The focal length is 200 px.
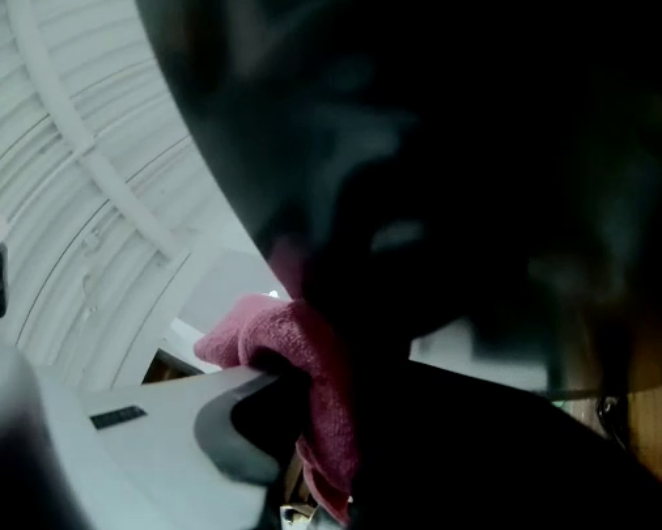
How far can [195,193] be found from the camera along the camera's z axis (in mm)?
1552

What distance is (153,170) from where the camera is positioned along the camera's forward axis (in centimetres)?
113.9

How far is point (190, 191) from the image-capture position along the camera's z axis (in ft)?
4.925

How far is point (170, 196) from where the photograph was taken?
1.343m

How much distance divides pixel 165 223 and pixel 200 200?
40.8 centimetres

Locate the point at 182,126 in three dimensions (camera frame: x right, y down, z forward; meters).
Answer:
(-1.268, -1.173, 1.223)

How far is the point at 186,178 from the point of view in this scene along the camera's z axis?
1429mm

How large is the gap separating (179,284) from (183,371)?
0.814m

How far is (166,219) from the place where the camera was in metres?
1.358

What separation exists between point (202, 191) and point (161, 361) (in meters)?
1.565

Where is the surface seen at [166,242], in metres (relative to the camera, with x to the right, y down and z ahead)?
(-1.244, -0.159, 1.239)

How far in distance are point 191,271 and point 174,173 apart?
0.851 metres

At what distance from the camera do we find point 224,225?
1323 millimetres

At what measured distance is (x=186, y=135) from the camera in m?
1.289
